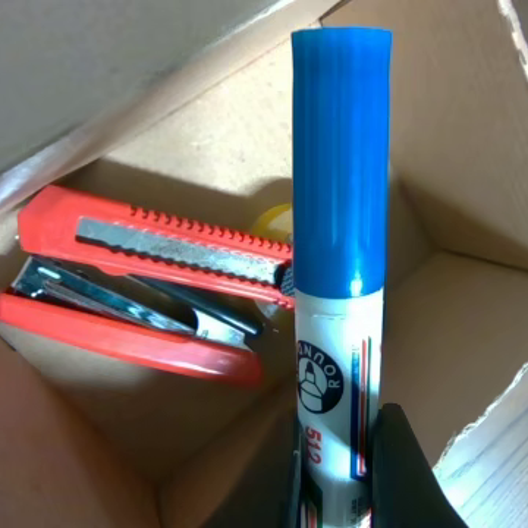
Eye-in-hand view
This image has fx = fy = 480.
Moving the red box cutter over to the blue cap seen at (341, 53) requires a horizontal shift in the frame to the right.
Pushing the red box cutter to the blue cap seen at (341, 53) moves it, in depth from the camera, closer
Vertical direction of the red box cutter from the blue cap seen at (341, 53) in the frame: down
